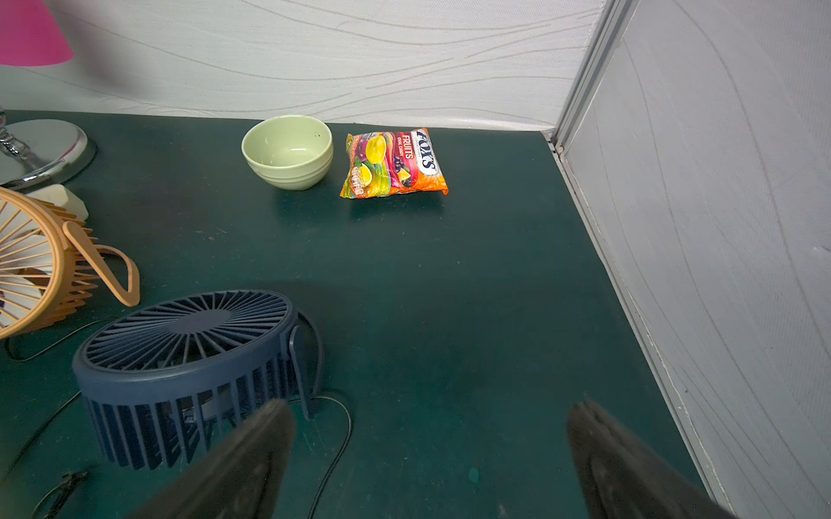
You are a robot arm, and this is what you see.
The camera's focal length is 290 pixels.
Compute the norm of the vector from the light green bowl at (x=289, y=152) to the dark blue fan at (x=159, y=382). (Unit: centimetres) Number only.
36.1
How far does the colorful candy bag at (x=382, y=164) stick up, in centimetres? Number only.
5.2
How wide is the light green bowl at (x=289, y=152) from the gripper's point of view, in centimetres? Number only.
12.2
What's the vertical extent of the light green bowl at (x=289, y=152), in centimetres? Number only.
6.6
